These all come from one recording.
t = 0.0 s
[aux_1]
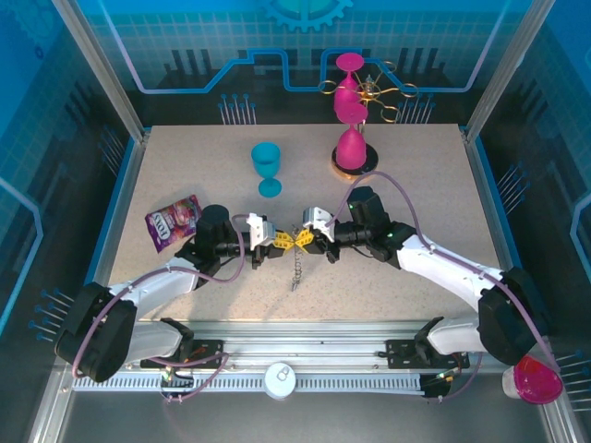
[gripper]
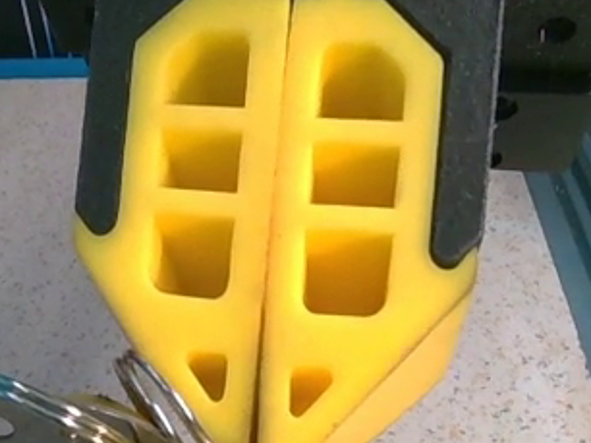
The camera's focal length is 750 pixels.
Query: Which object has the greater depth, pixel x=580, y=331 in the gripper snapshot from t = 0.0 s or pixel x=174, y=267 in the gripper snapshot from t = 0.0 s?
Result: pixel x=580, y=331 in the gripper snapshot from t = 0.0 s
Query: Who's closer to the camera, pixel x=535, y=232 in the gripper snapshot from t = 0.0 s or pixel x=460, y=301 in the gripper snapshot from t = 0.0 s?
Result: pixel x=460, y=301 in the gripper snapshot from t = 0.0 s
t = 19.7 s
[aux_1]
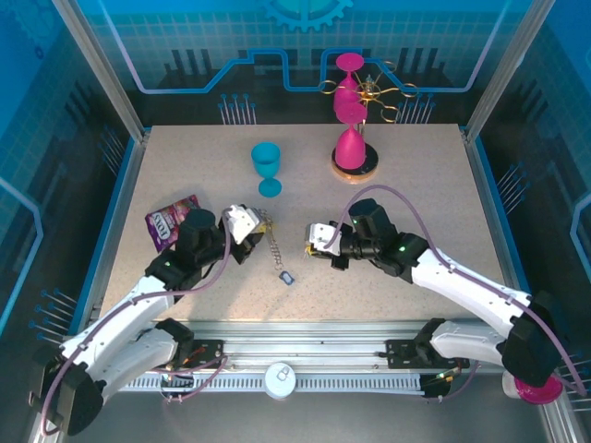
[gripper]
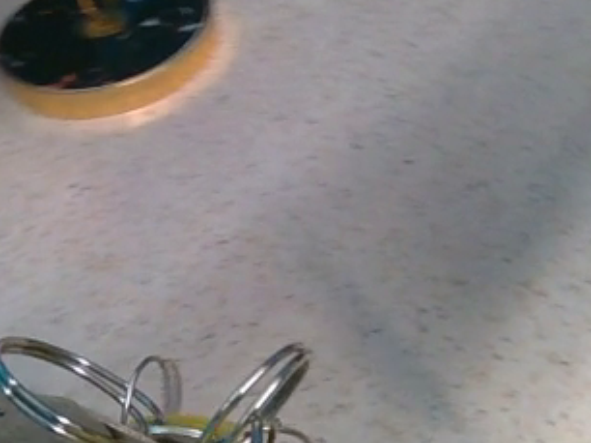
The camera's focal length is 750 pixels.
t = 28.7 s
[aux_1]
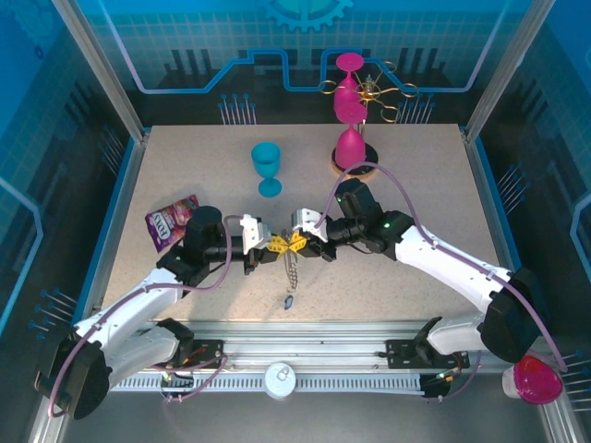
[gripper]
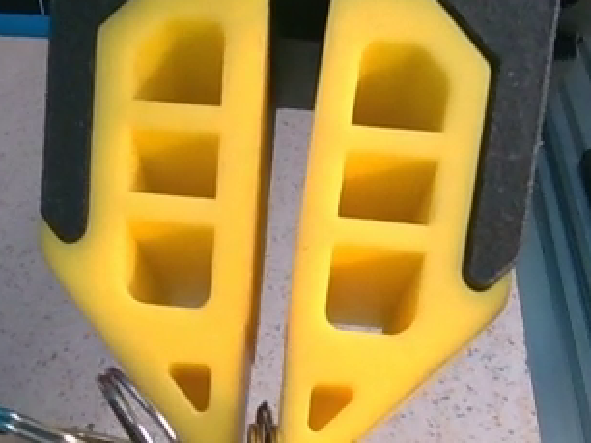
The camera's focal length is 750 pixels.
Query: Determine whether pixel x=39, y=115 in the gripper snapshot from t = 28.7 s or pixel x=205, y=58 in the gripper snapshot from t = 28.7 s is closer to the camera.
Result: pixel x=205, y=58 in the gripper snapshot from t = 28.7 s
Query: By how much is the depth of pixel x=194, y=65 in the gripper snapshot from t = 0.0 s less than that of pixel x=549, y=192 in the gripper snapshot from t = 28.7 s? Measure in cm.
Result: 41.7
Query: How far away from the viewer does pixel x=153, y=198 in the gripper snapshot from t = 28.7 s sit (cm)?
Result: 8.8
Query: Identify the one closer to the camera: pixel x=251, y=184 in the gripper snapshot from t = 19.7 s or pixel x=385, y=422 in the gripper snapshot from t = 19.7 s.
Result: pixel x=385, y=422 in the gripper snapshot from t = 19.7 s
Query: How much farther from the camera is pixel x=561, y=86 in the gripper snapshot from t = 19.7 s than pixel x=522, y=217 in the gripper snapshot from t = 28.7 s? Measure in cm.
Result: 36.2
